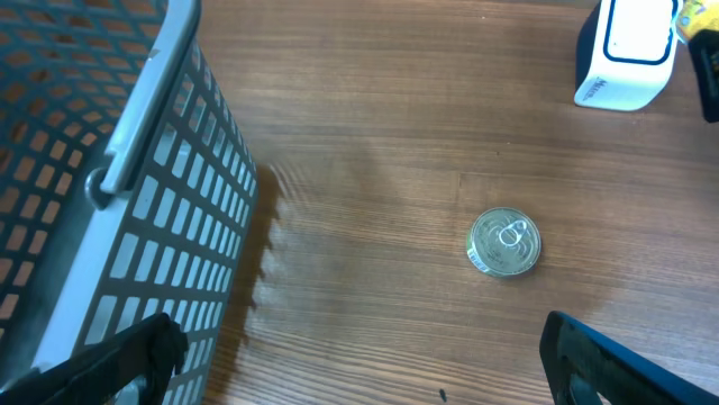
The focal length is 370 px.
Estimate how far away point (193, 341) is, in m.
0.325
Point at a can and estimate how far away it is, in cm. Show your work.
Position in the image: (502, 236)
Edge pixels: (466, 248), (539, 236)
Apparent size = √((539 - 466)² + (248 - 236)²) = 74 px
True size ≈ 8.0 cm
Depth = focal length · true size / apparent size = 370 · 8.0 / 74 = 40.0 cm
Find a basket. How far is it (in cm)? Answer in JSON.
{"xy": [126, 218], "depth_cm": 18.3}
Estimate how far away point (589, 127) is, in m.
0.468
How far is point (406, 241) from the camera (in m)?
0.440
